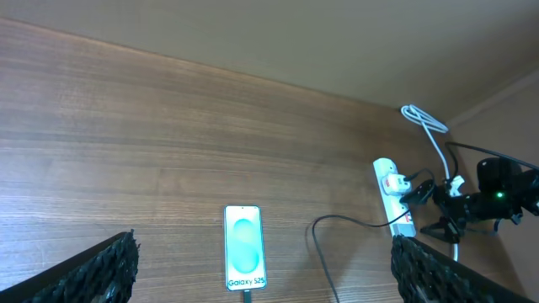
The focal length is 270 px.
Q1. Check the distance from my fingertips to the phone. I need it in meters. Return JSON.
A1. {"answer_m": 0.416}

